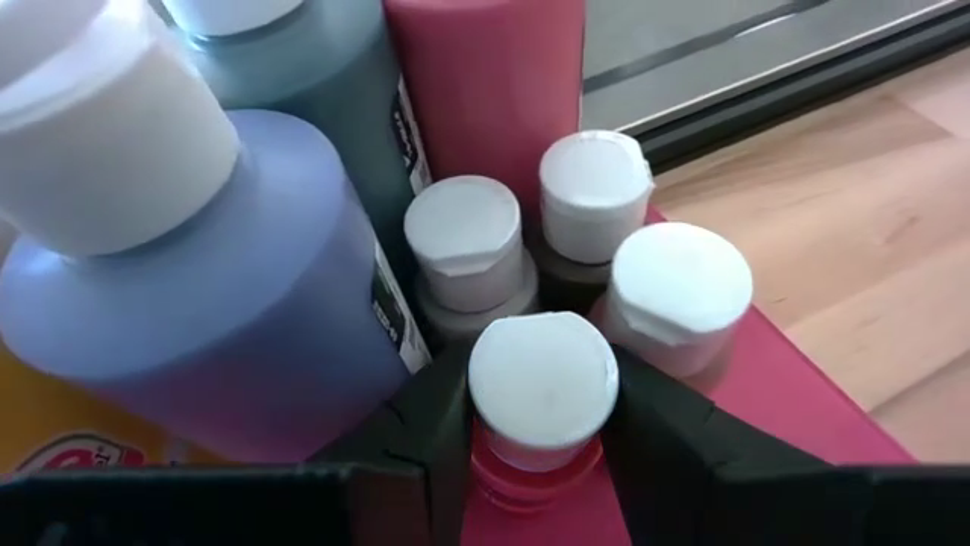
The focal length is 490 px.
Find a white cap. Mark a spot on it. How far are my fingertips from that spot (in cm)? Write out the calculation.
Where the fingertips would meet: at (535, 363), depth ≈ 11.0 cm
White cap: at (594, 169), depth ≈ 11.6 cm
Forward = object depth − fingertip depth = 11.6 − 11.0 = 0.6 cm
Right of the fingertips ≈ 1.5 cm
Down from the fingertips ≈ -4.5 cm
Straight-line distance = √(forward² + right² + down²) = √(0.6² + 1.5² + (-4.5)²) = 4.8 cm
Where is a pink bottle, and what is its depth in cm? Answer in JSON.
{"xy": [490, 52], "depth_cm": 10.3}
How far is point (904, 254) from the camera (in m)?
0.21
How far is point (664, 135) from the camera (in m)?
0.25
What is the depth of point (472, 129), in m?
0.12
